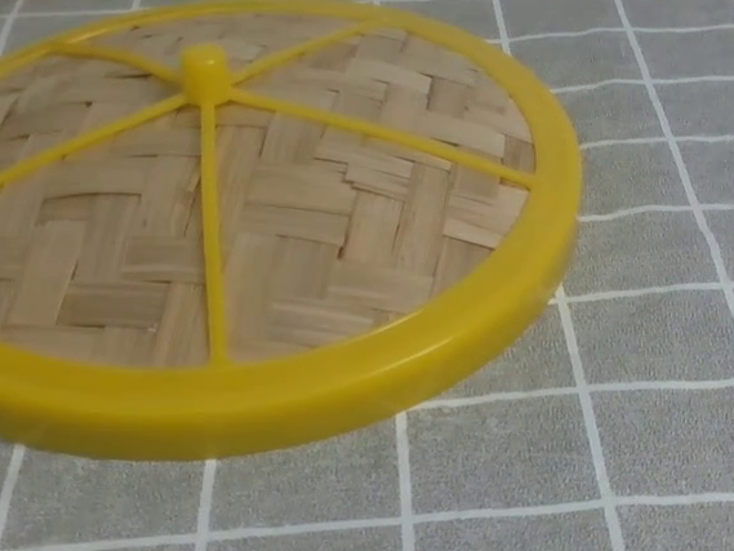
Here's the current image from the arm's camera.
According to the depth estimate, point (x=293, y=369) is 29.5 centimetres from the camera.
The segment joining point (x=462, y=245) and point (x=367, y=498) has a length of 8.0 centimetres.
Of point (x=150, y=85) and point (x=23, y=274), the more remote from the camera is point (x=150, y=85).
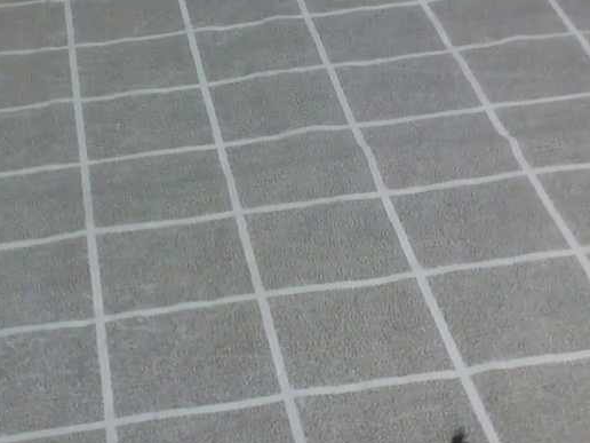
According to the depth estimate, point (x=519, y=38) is 41.7 centimetres from the camera.
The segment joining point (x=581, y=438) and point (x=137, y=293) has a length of 13.0 centimetres.
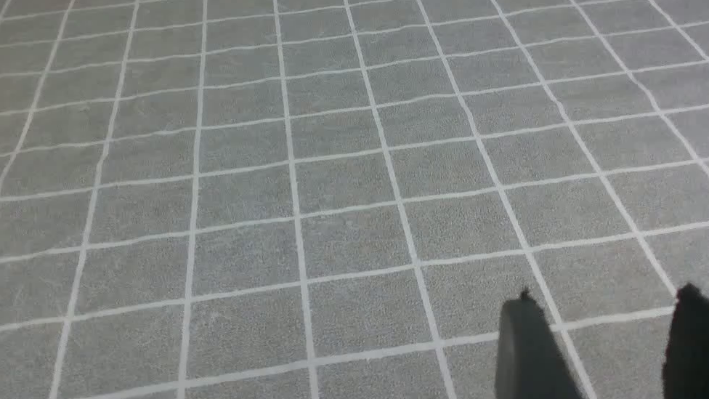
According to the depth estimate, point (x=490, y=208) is 30.7 centimetres from the camera.
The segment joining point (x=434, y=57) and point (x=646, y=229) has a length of 16.5 centimetres.
